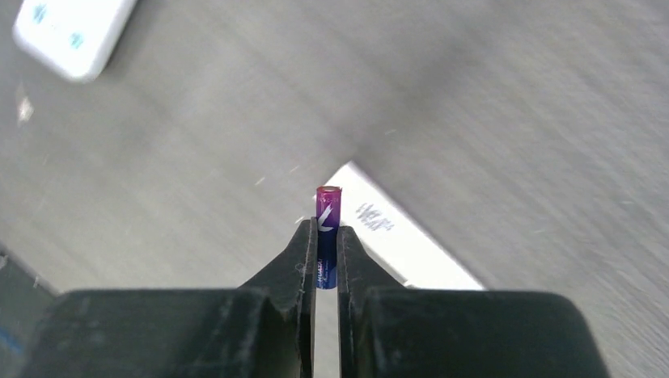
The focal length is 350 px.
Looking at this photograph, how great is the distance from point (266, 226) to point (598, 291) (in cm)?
20.8

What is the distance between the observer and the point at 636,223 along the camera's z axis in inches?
7.81

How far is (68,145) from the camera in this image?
0.756ft

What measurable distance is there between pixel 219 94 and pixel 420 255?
157 mm

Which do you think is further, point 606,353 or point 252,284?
point 606,353

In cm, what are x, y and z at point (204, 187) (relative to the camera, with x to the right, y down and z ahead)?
(-8.4, -0.1, 22.5)

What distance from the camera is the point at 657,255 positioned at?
20.1 cm

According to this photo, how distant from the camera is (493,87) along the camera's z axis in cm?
19.3

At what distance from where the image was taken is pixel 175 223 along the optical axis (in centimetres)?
23.3

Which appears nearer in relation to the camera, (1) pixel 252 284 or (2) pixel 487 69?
(1) pixel 252 284

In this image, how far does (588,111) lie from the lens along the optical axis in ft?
0.62

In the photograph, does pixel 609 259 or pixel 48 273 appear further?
pixel 48 273

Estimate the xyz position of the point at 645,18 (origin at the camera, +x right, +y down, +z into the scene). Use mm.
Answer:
(159, -87, 178)

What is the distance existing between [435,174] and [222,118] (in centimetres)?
13.3

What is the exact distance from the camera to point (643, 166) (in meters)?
0.19

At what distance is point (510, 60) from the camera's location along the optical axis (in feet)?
0.62

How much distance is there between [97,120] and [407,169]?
19.9 centimetres
